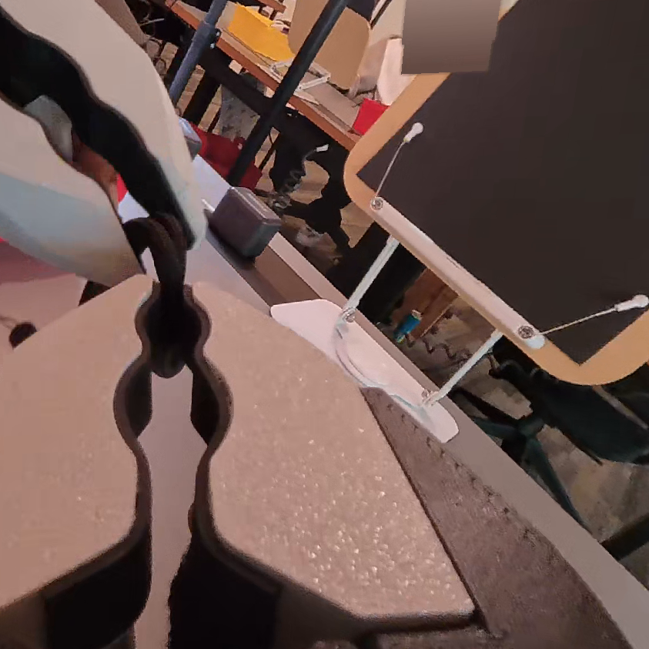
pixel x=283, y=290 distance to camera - 78.3 centimeters
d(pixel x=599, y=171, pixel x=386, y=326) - 241.3 centimeters
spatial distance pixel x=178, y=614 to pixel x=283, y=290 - 49.0 centimeters
